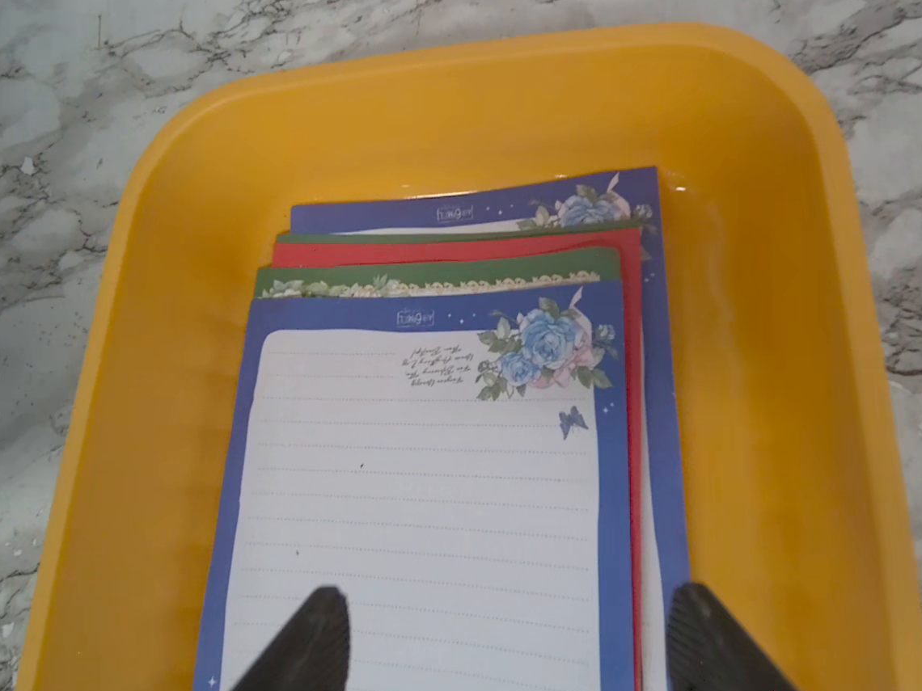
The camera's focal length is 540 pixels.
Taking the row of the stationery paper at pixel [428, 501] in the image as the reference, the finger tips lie below it.
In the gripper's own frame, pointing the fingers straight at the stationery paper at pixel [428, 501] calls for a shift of 2.7 cm left and 6.8 cm down.
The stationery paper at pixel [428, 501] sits 21.2 cm from the camera.
